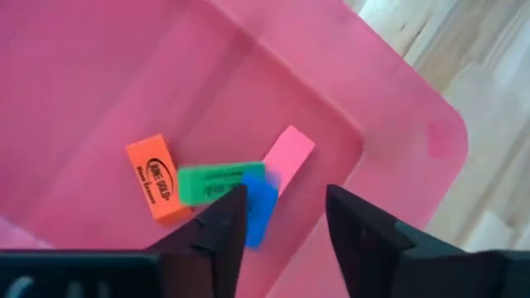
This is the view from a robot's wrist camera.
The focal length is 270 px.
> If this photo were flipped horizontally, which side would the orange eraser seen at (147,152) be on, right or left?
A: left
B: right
B
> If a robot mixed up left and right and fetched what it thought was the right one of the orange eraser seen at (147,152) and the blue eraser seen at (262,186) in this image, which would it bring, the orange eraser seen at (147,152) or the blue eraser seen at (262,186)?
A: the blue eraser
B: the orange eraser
B
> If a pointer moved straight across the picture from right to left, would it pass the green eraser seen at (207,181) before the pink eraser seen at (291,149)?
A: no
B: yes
A
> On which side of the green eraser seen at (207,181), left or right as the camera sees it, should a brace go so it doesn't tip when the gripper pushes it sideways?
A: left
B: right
A
